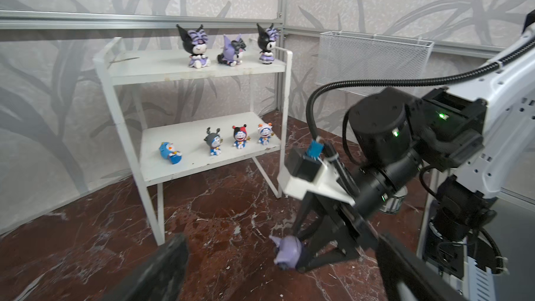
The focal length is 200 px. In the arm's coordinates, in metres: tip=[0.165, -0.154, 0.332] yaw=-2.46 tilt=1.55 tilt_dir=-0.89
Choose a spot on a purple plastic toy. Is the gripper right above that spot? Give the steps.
Purple plastic toy: at (268, 37)
Where the gripper would land: below the image
Offset right in the image: about -0.024 m
Offset up in the image: about 0.332 m
Image right, in the arm's axes = (cos(yaw), sin(yaw)) = (cos(-2.46), sin(-2.46)) = (-0.777, -0.630)
Image up, in the arm's axes = (-sin(yaw), cos(yaw)) = (0.630, -0.777)
Move = offset right * image right + offset up * image up = -0.024 * (-0.777, -0.630) + 0.332 * (0.630, -0.777) = (0.228, -0.243) m
New position = tip + move = (0.165, -0.154) + (0.228, -0.243) = (0.393, -0.397) m
Length of the move = sqrt(0.228^2 + (-0.243)^2) = 0.333 m
Lined up (within 0.02 m)? 0.333 >= 0.02, so no
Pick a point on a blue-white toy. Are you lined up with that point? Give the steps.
Blue-white toy: at (172, 155)
Where the gripper would land: below the image
Offset right in the image: about -0.199 m
Offset up in the image: about 0.256 m
Image right, in the arm's axes = (cos(yaw), sin(yaw)) = (cos(-2.46), sin(-2.46)) = (-0.777, -0.630)
Image up, in the arm's axes = (-sin(yaw), cos(yaw)) = (0.630, -0.777)
Move = offset right * image right + offset up * image up = -0.199 * (-0.777, -0.630) + 0.256 * (0.630, -0.777) = (0.316, -0.074) m
New position = tip + move = (0.165, -0.154) + (0.316, -0.074) = (0.481, -0.228) m
Length of the move = sqrt(0.316^2 + (-0.074)^2) = 0.325 m
Lined up (within 0.02 m)? 0.325 >= 0.02, so no
